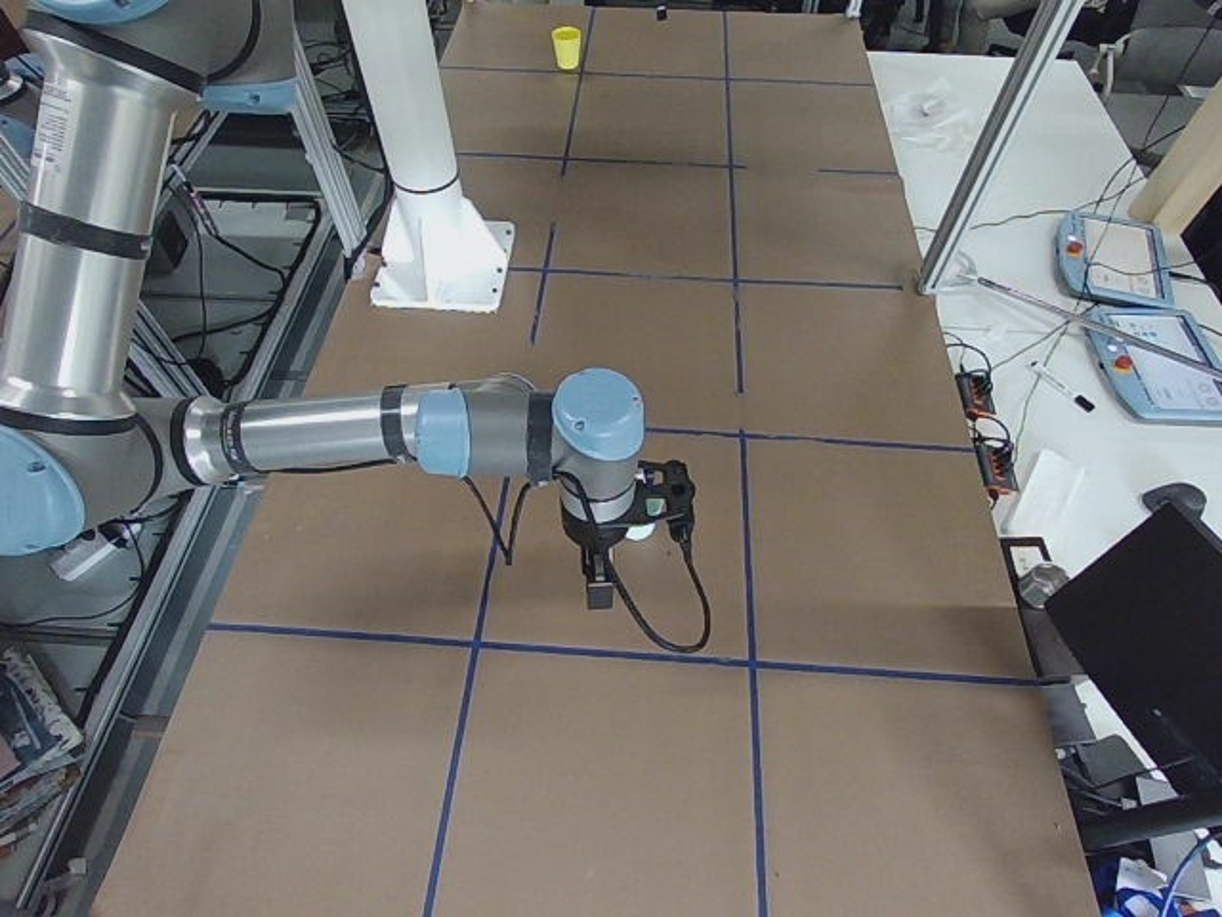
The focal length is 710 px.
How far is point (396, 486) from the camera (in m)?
1.179
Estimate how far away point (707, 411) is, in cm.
126.7
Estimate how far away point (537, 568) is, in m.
1.093
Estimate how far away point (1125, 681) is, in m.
0.888
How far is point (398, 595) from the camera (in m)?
1.067
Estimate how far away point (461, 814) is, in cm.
89.8
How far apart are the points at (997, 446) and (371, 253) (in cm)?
128.1
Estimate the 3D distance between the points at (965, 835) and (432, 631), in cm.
75.3
